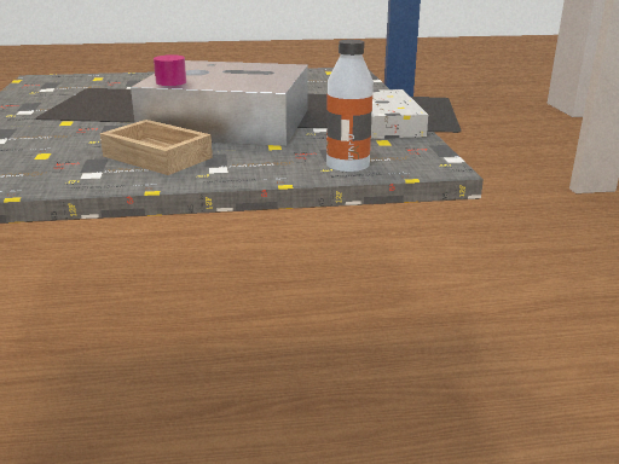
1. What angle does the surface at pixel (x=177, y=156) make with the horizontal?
approximately 90 degrees
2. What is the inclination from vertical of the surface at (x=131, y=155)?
approximately 0 degrees
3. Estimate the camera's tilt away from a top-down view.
approximately 64 degrees
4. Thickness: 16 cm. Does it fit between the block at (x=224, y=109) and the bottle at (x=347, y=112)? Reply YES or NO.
NO
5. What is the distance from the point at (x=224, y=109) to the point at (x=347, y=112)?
approximately 20 cm
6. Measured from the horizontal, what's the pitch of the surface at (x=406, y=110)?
approximately 2 degrees
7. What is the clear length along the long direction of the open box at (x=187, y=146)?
approximately 10 cm
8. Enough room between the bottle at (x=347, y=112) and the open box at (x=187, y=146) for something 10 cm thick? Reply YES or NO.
YES
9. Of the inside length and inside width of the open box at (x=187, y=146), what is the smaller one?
approximately 6 cm
